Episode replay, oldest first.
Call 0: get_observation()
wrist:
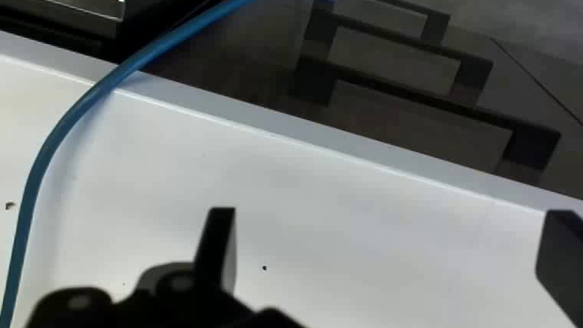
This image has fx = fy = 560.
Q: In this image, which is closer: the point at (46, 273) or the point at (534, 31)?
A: point at (46, 273)
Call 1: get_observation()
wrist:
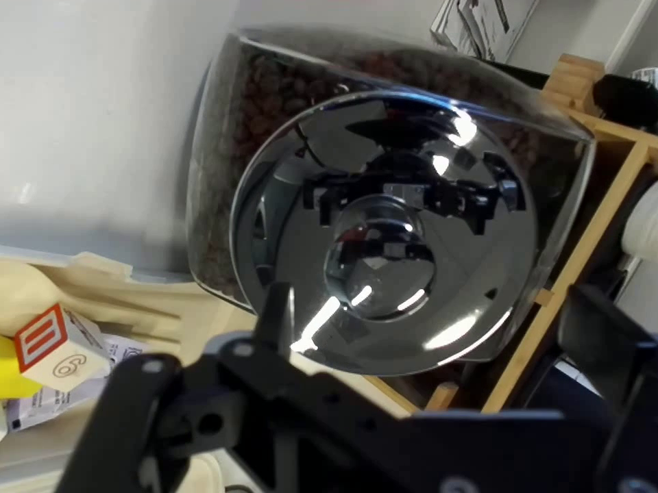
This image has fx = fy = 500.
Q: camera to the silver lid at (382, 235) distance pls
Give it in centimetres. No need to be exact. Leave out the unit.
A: 20
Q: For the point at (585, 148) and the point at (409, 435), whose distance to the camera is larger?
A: point at (585, 148)
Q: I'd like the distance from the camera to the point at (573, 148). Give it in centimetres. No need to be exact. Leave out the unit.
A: 23
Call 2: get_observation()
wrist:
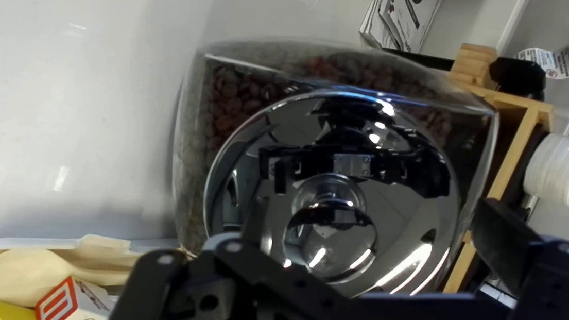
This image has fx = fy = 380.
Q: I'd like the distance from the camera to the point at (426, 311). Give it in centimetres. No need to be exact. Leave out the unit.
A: 9
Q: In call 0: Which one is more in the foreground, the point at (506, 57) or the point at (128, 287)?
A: point at (128, 287)
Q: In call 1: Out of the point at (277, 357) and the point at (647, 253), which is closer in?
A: point at (277, 357)
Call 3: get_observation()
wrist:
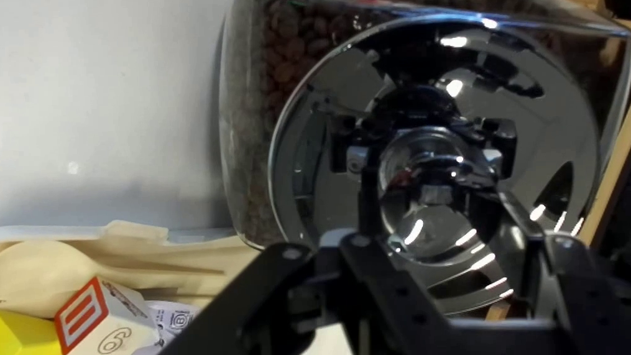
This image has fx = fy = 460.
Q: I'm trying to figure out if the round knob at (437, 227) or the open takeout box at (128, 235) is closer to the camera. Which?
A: round knob
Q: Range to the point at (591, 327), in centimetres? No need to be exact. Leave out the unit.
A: 8
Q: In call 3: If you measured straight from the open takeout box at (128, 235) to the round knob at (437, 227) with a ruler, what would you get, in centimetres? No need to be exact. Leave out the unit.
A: 15
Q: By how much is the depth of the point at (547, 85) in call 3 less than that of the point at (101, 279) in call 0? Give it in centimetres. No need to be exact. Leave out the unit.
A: 23
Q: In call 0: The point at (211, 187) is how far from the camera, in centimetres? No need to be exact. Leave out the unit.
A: 37
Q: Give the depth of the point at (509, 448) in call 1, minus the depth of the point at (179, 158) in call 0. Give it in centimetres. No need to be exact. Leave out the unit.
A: -27
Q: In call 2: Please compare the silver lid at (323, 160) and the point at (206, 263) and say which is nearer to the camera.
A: point at (206, 263)
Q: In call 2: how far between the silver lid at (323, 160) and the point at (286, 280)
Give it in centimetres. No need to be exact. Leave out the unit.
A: 10
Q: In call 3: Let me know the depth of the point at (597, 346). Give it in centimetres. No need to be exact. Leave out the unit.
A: 8
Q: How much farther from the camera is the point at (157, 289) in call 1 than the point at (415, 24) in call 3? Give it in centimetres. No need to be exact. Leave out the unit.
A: 15
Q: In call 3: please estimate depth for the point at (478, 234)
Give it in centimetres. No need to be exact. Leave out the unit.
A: 16
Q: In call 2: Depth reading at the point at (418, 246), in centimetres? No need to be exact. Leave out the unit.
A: 20
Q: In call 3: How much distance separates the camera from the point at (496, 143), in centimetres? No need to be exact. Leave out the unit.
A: 17
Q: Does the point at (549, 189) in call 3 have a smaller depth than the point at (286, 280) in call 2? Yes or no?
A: no
